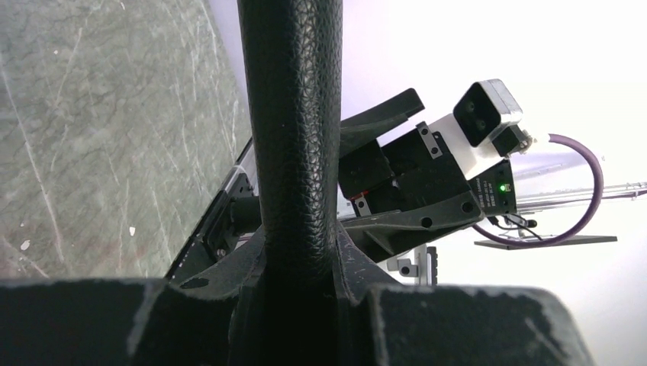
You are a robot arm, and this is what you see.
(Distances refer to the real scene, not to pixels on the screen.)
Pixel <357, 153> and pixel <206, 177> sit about 30.5 centimetres from each other.
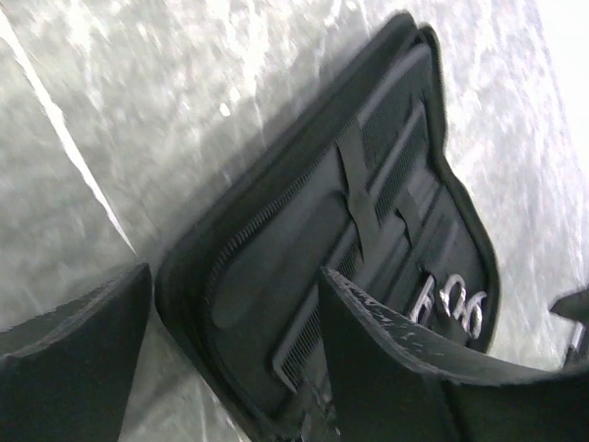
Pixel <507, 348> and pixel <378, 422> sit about 33.3 centimetres from each other.
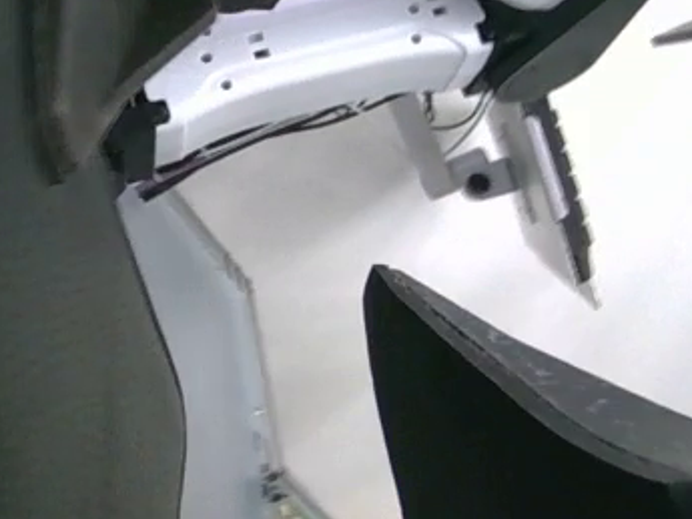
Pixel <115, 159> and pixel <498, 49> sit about 21.6 centimetres from each other.
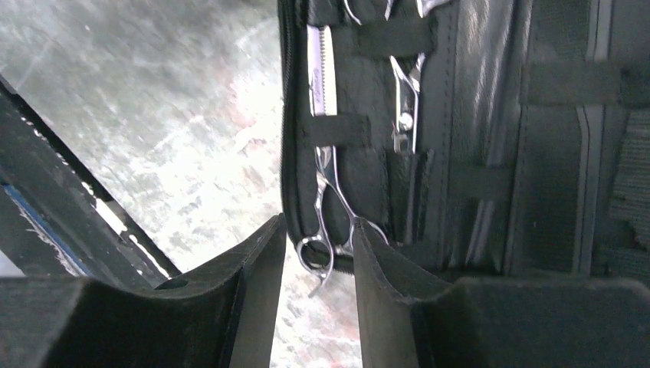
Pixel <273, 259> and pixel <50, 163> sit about 24.3 centimetres from each other.
